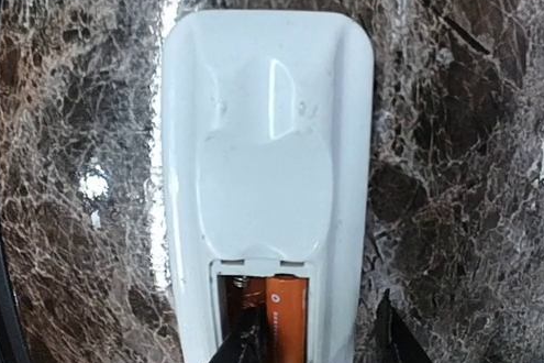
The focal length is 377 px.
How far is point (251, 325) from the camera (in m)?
0.08
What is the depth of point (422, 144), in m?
0.10
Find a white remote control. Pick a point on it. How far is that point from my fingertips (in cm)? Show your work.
Where the fingertips would meet: at (319, 323), depth: about 9.4 cm
White remote control: at (268, 164), depth: about 7.8 cm
Ahead = object depth - fingertip depth = 7.8 - 9.4 = -1.6 cm
Right of the fingertips: about -1.1 cm
Down from the fingertips: about -4.5 cm
Total distance = sqrt(ahead^2 + right^2 + down^2) = sqrt((-1.6)^2 + (-1.1)^2 + (-4.5)^2) = 4.9 cm
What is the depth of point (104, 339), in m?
0.10
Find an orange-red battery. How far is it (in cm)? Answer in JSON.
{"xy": [287, 329], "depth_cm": 8.3}
